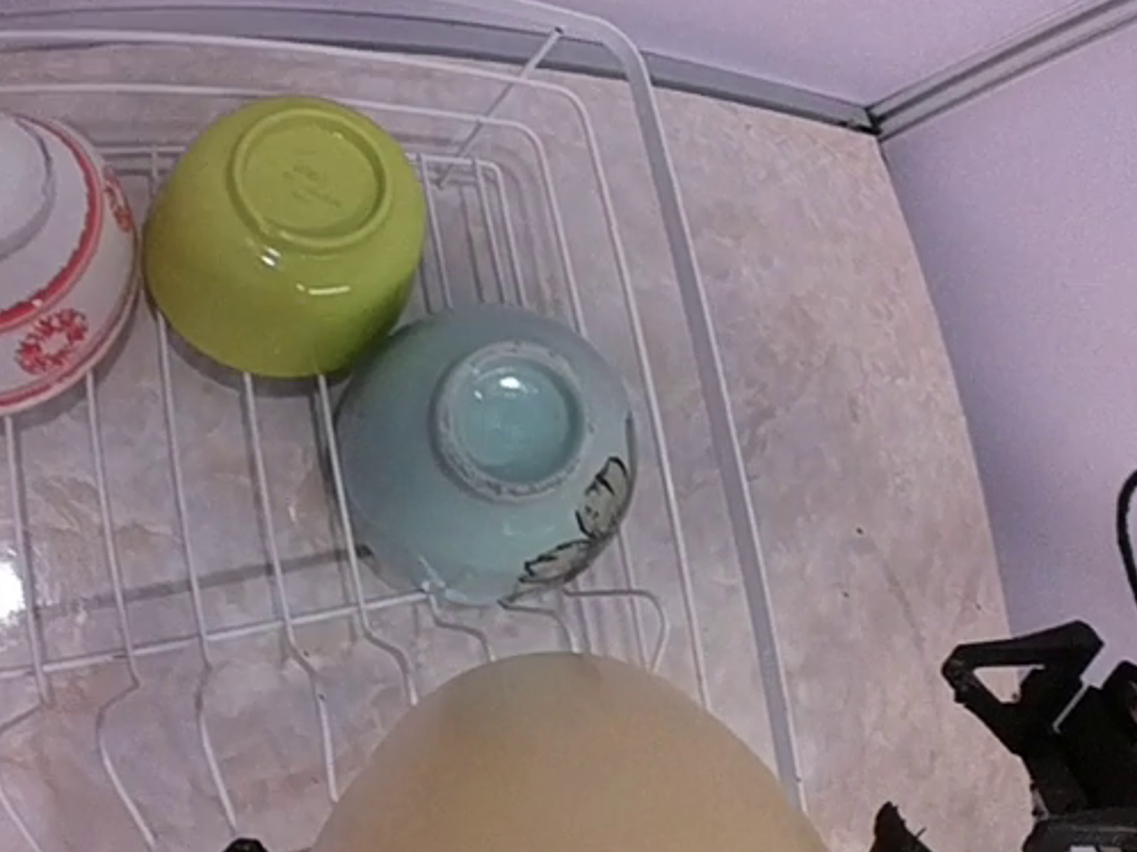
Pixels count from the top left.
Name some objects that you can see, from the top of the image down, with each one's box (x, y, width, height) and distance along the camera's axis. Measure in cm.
- green bowl: [144, 96, 283, 281], 24.7 cm
- light blue bowl: [338, 306, 297, 299], 25.9 cm

